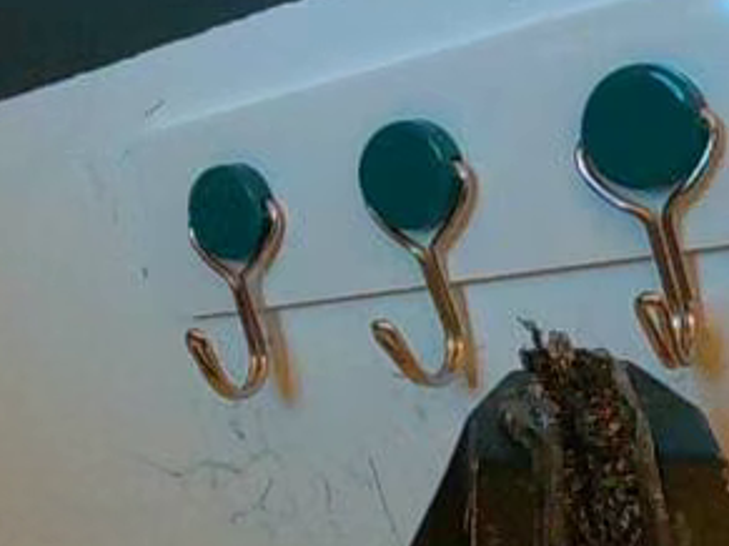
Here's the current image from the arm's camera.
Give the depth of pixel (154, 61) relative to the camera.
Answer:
8.2 inches
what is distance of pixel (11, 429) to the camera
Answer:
10.4 inches
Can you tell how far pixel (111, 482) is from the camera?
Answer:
9.6 inches
